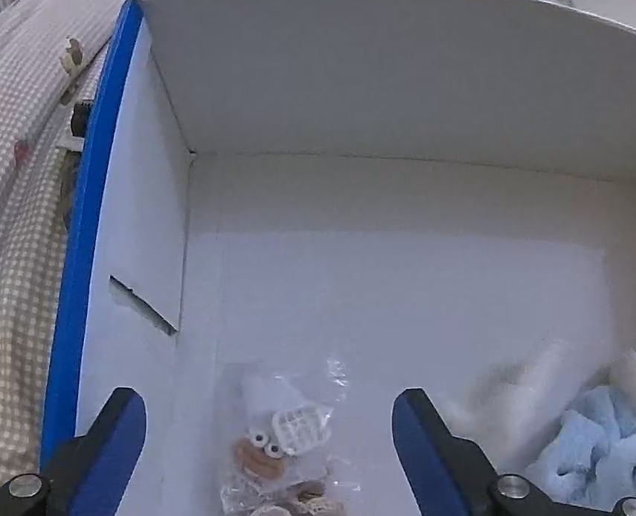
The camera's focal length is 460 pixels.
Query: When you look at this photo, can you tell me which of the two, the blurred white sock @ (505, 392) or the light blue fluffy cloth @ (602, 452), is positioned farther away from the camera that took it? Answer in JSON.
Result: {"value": "blurred white sock"}
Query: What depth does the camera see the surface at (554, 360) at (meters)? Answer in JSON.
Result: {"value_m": 0.221}
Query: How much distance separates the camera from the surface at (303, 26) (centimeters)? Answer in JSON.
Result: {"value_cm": 17.2}
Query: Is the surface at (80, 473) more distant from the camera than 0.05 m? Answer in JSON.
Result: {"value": true}
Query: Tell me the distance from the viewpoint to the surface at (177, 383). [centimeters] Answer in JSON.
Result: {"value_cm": 21.0}
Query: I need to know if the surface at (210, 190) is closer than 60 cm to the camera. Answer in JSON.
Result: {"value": true}
